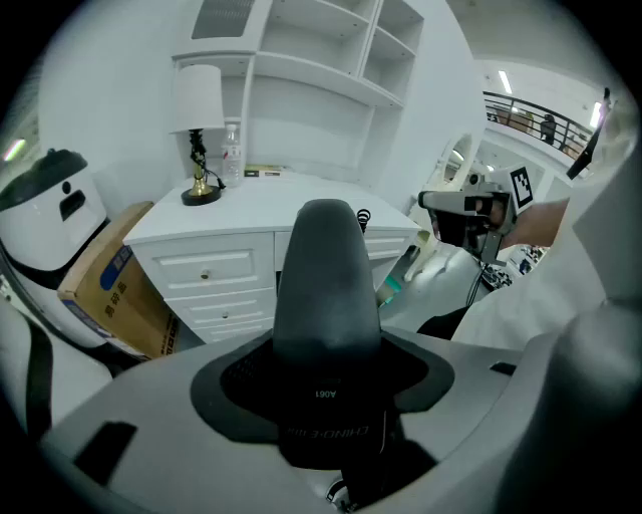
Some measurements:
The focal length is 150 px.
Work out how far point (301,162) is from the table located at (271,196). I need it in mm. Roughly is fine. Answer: 430 millimeters
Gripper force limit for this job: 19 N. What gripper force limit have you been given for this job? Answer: 19 N
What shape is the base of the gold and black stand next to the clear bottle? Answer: Round
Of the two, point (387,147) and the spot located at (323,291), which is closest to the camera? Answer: The spot located at (323,291)
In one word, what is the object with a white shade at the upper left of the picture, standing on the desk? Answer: Lamp
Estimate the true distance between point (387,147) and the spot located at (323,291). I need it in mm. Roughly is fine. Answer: 903 millimeters
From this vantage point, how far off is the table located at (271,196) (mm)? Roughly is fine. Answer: 476 millimeters
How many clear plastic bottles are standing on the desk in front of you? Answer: There is one clear plastic bottle.
